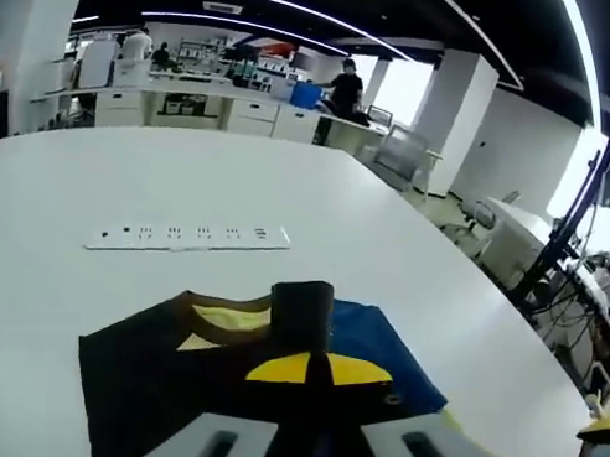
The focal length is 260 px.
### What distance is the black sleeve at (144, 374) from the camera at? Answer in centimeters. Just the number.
16.0

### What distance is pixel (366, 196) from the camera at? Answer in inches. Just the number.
26.0

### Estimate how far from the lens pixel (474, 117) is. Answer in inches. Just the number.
139.1

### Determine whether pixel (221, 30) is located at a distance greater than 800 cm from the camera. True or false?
false

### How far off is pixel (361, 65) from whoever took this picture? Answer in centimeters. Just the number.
596.2

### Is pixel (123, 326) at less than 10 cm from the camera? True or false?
false

